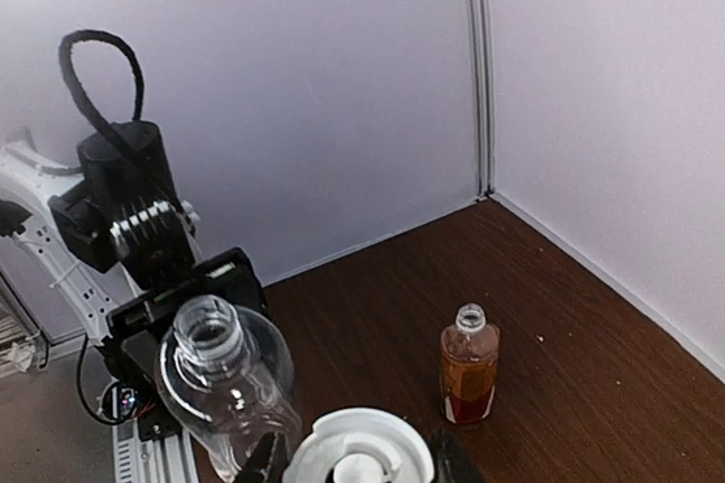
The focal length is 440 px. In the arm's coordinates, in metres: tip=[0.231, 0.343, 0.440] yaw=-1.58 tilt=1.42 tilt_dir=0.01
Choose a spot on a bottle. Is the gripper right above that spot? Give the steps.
Bottle: at (225, 365)
Spot straight below the gripper: (355, 456)
Error right in the picture ~ -0.059 m
Error up in the picture ~ 0.064 m
Picture right, in the arm's axes = (cos(yaw), sin(yaw)) = (cos(-1.58), sin(-1.58)) = (-0.009, -1.000)
Picture up, in the arm's axes = (-sin(yaw), cos(yaw)) = (1.000, -0.009)
Move = error right * picture right + error up * picture up = -0.059 * (-0.009, -1.000) + 0.064 * (1.000, -0.009) = (0.065, 0.058) m
New position = tip + move = (0.231, 0.343) + (0.065, 0.058) = (0.296, 0.401) m
Length of the move = sqrt(0.065**2 + 0.058**2) = 0.087 m
Lined up (within 0.02 m)? 0.087 >= 0.02, so no
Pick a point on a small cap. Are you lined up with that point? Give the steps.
Small cap: at (358, 473)
Spot straight below the gripper: (355, 456)
Error right in the picture ~ 0.002 m
Error up in the picture ~ -0.007 m
Picture right, in the arm's axes = (cos(yaw), sin(yaw)) = (cos(-1.58), sin(-1.58)) = (-0.009, -1.000)
Picture up, in the arm's axes = (-sin(yaw), cos(yaw)) = (1.000, -0.009)
Move = error right * picture right + error up * picture up = 0.002 * (-0.009, -1.000) + (-0.007) * (1.000, -0.009) = (-0.007, -0.002) m
New position = tip + move = (0.231, 0.343) + (-0.007, -0.002) = (0.224, 0.341) m
Length of the move = sqrt((-0.007)**2 + (-0.002)**2) = 0.007 m
Lined up (within 0.02 m)? 0.007 < 0.02, so yes
